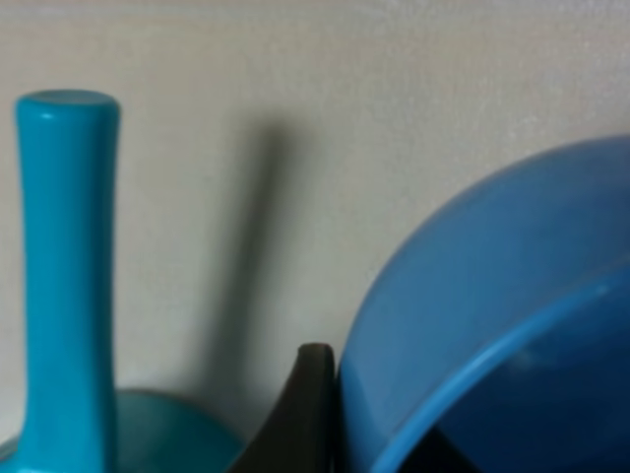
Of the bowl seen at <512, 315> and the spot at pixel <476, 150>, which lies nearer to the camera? the bowl seen at <512, 315>
